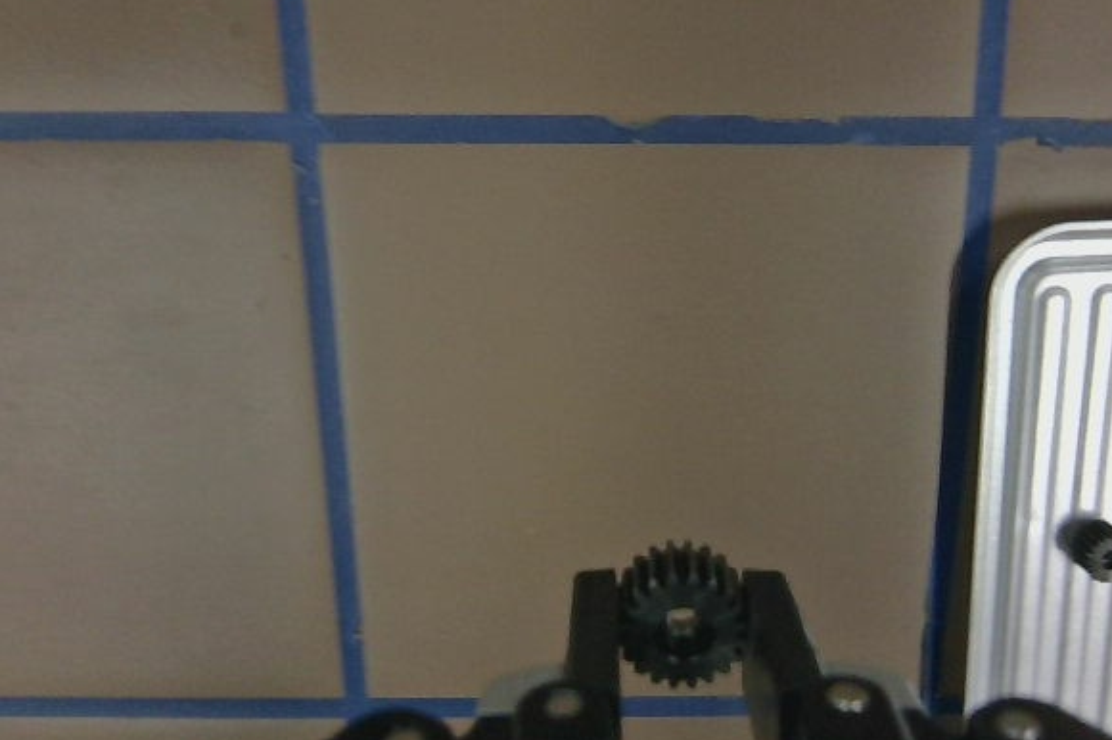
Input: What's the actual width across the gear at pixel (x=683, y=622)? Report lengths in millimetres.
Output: 19 mm
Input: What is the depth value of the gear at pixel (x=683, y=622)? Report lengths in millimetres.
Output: 139 mm
